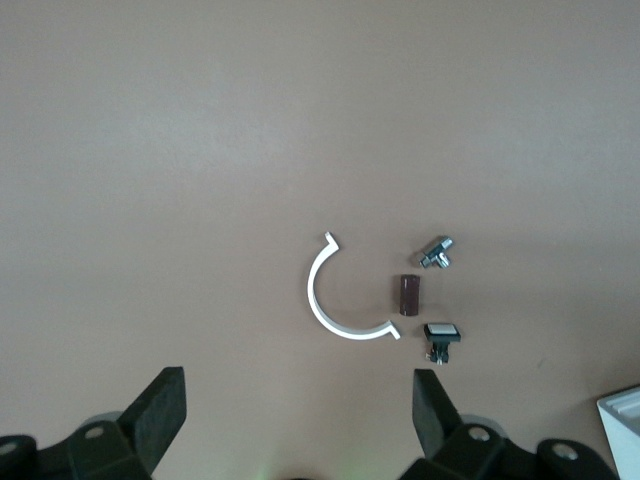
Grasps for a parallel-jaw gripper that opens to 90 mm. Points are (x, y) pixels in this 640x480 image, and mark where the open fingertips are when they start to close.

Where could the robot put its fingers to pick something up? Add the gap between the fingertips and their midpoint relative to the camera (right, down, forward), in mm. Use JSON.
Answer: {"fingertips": [[427, 240], [447, 270]], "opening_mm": 58, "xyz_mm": [178, 17, 604]}

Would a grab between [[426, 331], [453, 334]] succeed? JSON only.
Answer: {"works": false, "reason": "too_narrow"}

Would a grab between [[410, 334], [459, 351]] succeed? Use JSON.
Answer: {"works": true}

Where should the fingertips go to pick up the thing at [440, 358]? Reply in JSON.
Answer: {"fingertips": [[413, 334], [466, 333]]}

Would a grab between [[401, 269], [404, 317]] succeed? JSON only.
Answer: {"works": true}

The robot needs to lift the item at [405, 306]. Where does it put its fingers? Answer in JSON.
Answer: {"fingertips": [[392, 293], [422, 293]]}

